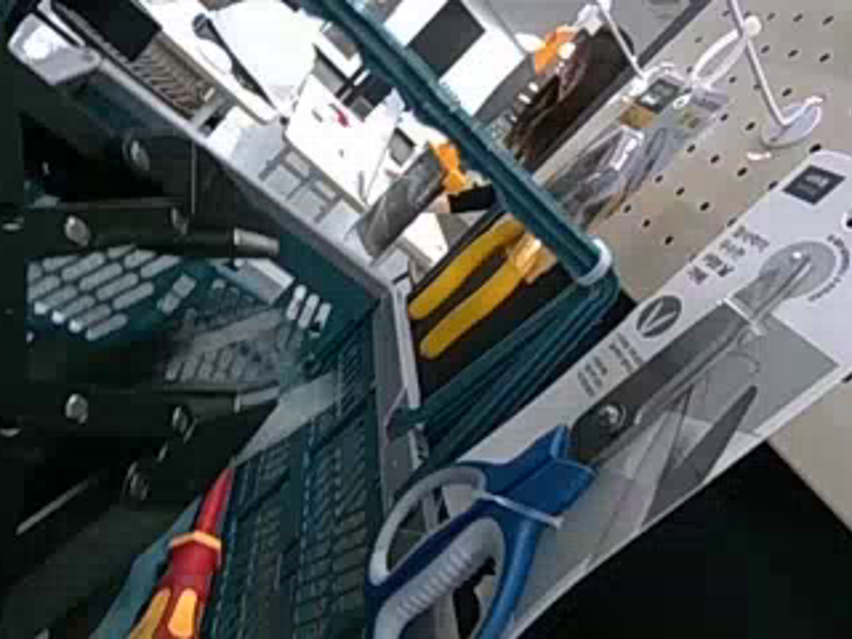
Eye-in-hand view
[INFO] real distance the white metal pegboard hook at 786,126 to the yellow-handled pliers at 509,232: 7 in
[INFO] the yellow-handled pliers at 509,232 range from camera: 13 in
